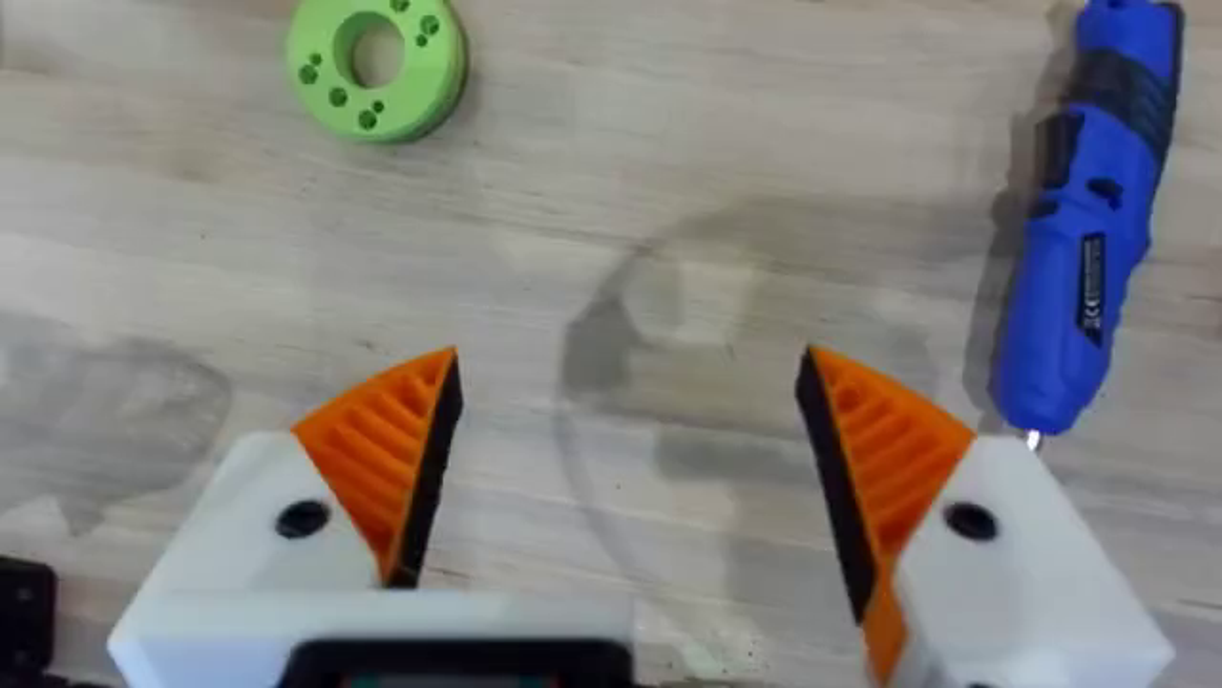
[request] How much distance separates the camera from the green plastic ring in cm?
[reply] 35.5cm
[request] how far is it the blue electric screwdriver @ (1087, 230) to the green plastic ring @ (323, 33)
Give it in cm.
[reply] 38.1cm
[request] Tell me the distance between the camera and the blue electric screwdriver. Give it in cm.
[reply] 31.8cm
